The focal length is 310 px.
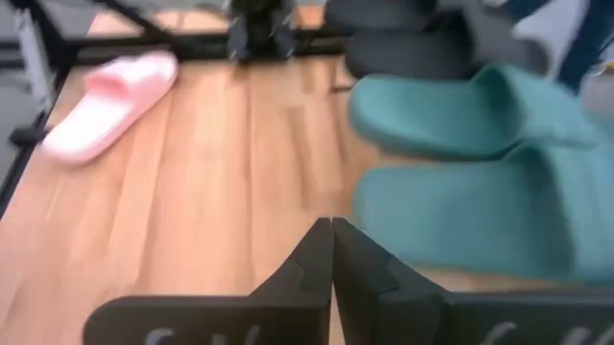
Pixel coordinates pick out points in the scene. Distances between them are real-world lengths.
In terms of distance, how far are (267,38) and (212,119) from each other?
0.195 meters

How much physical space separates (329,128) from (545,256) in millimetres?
347

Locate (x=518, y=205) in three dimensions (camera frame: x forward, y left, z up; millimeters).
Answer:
(240, -167, -25)

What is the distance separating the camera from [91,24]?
2.080ft

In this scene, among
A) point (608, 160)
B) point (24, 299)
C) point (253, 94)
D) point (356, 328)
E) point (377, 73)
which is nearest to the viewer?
point (356, 328)

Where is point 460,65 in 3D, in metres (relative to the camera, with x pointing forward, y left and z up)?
(0.330, -0.167, 0.116)

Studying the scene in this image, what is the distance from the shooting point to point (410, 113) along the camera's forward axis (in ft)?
0.942

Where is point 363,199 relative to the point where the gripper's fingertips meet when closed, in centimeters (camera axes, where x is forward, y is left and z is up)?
(14.0, -3.6, -0.2)

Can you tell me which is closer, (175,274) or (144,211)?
(175,274)

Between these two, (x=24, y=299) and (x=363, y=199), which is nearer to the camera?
(x=363, y=199)

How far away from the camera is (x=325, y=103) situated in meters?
0.547

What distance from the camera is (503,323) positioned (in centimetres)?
3.6

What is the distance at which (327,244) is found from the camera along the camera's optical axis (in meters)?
0.082

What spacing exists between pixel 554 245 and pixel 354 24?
0.972 feet

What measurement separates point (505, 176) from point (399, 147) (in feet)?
0.288

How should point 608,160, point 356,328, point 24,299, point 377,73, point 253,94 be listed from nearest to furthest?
point 356,328
point 608,160
point 377,73
point 24,299
point 253,94

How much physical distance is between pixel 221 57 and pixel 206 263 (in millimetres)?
404

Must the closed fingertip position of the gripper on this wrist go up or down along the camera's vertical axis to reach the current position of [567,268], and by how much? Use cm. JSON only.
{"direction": "down", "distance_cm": 4.8}

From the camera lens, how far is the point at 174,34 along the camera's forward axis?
1.901 feet

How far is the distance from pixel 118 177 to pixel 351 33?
383 mm

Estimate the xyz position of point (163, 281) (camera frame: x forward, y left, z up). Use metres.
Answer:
(0.377, 0.172, -0.131)

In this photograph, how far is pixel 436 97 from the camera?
11.85 inches

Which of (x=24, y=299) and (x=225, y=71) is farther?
(x=225, y=71)

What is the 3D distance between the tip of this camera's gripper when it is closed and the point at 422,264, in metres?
0.149

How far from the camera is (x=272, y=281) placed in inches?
2.49

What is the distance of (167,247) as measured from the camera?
401 mm

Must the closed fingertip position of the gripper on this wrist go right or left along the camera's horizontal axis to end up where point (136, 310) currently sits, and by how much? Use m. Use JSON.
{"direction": "left", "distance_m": 0.029}
